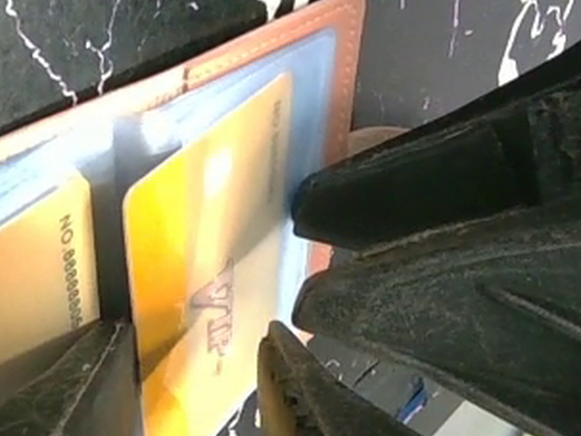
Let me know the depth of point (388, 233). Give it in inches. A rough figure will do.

About 7 inches.

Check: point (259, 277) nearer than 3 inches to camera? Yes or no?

No.

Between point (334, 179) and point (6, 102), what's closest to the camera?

Point (6, 102).

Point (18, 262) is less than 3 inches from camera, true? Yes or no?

No.

